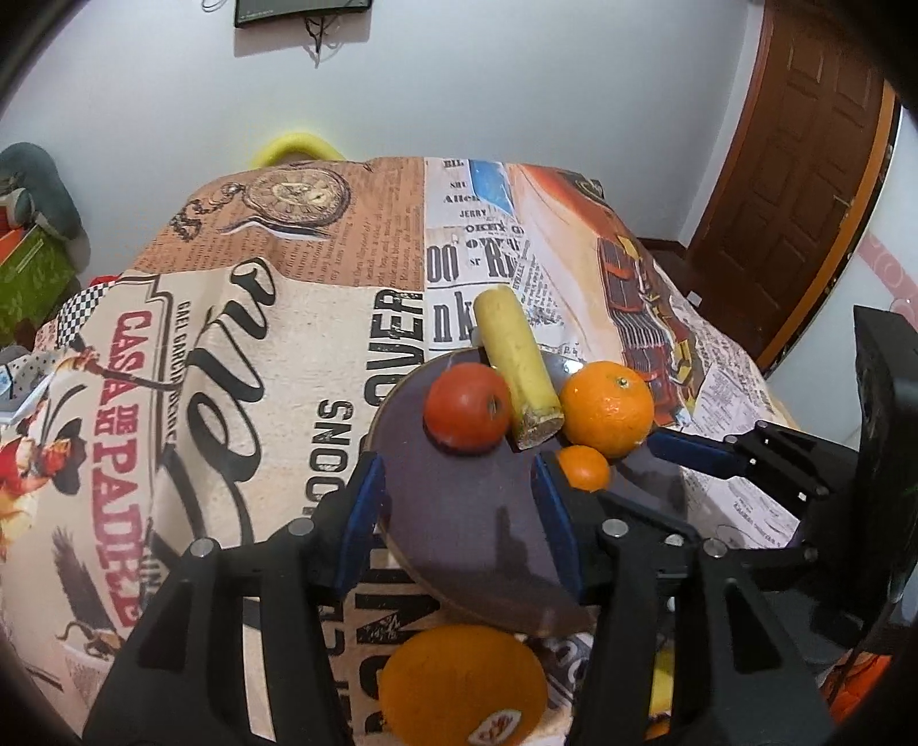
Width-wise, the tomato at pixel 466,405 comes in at 0.046 m.
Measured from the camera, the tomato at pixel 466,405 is 0.175 m away.
